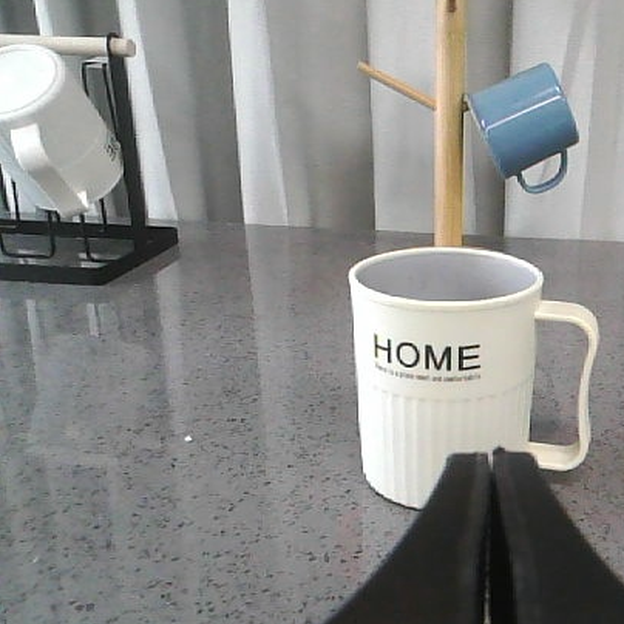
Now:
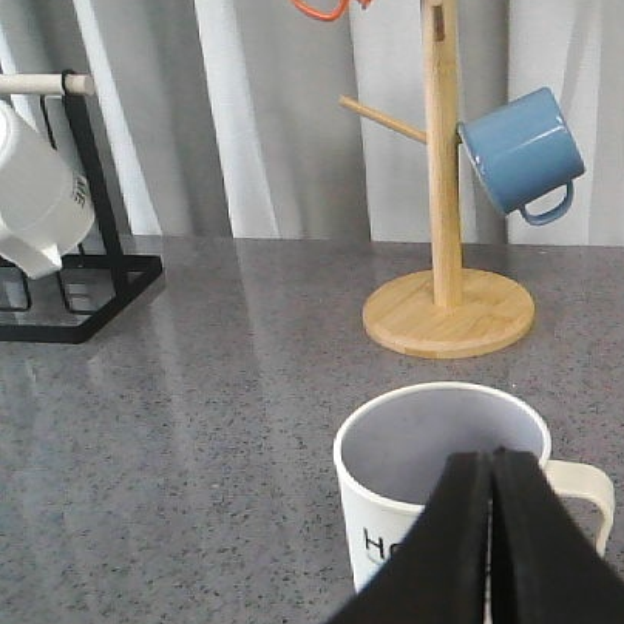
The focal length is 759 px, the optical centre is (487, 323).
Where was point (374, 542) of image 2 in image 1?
[383, 347]
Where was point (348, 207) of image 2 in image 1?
[355, 199]
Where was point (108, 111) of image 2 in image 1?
[137, 99]
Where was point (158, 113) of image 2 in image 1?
[184, 104]
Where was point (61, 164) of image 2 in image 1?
[97, 116]
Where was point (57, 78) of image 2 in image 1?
[103, 39]
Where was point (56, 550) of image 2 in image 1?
[72, 417]
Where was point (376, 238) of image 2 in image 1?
[380, 228]
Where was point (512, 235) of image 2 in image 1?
[508, 225]
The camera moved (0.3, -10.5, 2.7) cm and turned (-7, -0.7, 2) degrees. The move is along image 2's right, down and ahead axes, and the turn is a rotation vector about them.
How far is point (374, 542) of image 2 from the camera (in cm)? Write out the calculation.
Match in image 1: (383, 347)
Lens distortion: small
Corrected for the turn = (383, 347) rotated by (7, 0.7, -2) degrees = (391, 258)
Disparity in y = 258 - 542 = -284 px
Pixels from centre = 258 - 323 = -65 px
Depth = (focal length × move down - pixels from centre × move ahead) / disparity = (759 × (-10.5) - (-65) × 2.7) / (-284) = (-7969.5 - (-175.5)) / (-284) = -7794 / (-284) = 27.4 cm
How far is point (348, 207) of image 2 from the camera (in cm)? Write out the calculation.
Match in image 1: (355, 199)
Lens distortion: small
Corrected for the turn = (355, 199) rotated by (7, 0.7, -2) degrees = (355, 106)
Disparity in y = 106 - 207 = -101 px
Pixels from centre = 106 - 323 = -217 px
Depth = (focal length × move down - pixels from centre × move ahead) / disparity = (759 × (-10.5) - (-217) × 2.7) / (-101) = (-7969.5 - (-585.9)) / (-101) = -7383.6 / (-101) = 73.1 cm
